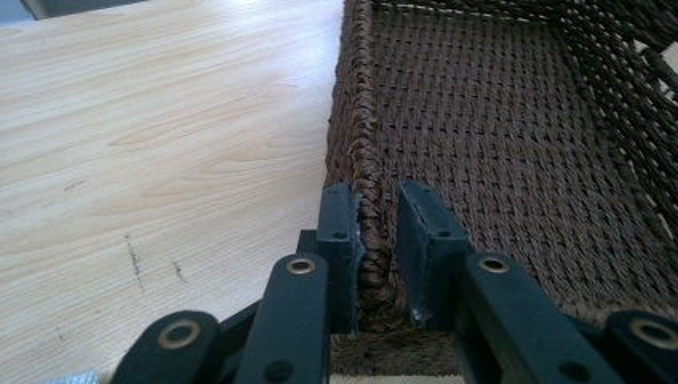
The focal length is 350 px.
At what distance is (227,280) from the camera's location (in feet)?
0.681

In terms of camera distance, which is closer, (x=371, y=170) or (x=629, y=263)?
(x=371, y=170)

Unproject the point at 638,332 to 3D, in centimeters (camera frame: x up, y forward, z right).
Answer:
(-2.3, 5.7, 5.0)

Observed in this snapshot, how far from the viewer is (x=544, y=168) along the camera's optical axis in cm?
27.6

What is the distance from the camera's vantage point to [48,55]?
29.6 cm

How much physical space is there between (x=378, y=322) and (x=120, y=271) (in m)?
0.178

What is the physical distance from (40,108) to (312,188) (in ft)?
0.718

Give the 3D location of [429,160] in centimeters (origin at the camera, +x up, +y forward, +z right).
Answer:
(2.4, 26.7, 7.0)

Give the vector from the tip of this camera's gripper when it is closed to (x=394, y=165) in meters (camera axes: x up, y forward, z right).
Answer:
(0.026, 0.148, 0.032)

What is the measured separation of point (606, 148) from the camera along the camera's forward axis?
0.969ft

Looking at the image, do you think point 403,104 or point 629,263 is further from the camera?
point 403,104

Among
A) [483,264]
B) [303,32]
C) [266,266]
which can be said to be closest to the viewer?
[483,264]

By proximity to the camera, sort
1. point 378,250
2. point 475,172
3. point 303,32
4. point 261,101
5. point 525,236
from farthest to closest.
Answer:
1. point 303,32
2. point 261,101
3. point 475,172
4. point 525,236
5. point 378,250

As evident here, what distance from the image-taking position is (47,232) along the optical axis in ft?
0.690

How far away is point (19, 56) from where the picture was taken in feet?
0.954

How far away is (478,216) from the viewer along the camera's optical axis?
0.242m

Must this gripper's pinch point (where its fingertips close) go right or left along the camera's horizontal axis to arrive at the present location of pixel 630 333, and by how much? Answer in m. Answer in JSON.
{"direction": "right", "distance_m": 0.038}

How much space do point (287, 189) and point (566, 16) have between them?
0.372 m

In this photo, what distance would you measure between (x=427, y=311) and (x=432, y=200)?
0.029m

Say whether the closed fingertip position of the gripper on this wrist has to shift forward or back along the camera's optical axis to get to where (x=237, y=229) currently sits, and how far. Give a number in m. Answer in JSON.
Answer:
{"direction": "forward", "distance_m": 0.115}

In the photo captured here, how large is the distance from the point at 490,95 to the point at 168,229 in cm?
29.2

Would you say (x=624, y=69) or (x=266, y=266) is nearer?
(x=266, y=266)

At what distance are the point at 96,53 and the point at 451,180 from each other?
323 mm

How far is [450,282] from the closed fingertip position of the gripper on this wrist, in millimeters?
39

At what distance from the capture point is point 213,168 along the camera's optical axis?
0.252 metres

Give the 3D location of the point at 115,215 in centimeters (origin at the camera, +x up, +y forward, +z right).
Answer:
(-1.5, 22.2, -14.4)

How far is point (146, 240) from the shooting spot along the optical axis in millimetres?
215
